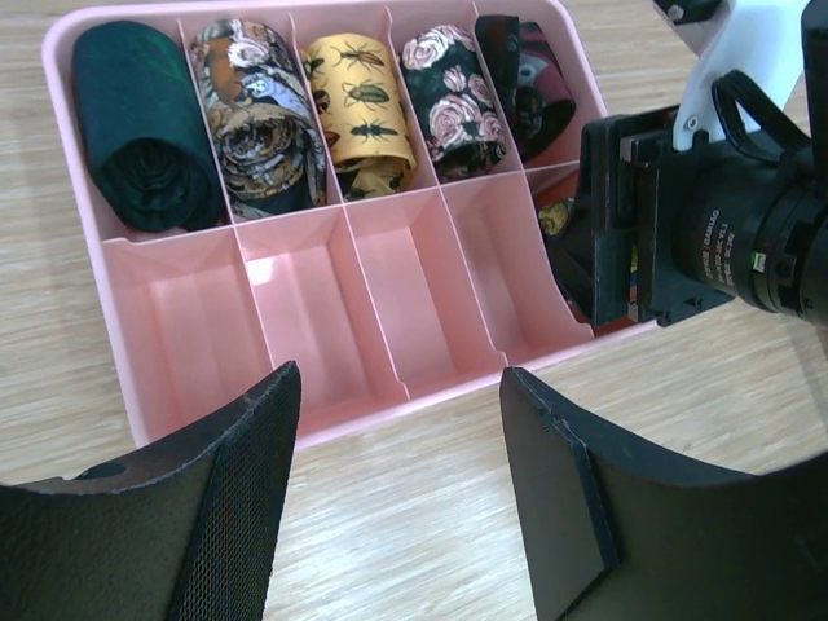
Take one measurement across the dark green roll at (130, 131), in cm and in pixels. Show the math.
Actual span ≈ 5.4 cm
Edge pixels: (85, 144), (199, 114)
Apparent span = √((199 - 85)² + (144 - 114)²) = 118 px
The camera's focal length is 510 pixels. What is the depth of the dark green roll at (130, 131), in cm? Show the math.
Depth = focal length × actual span / apparent span = 510 × 5.4 / 118 = 23.3 cm
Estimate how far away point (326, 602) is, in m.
0.297
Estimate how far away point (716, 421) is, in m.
0.402
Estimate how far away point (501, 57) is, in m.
0.303
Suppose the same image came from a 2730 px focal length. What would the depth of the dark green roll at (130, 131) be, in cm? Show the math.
Depth = focal length × actual span / apparent span = 2730 × 5.4 / 118 = 124.9 cm
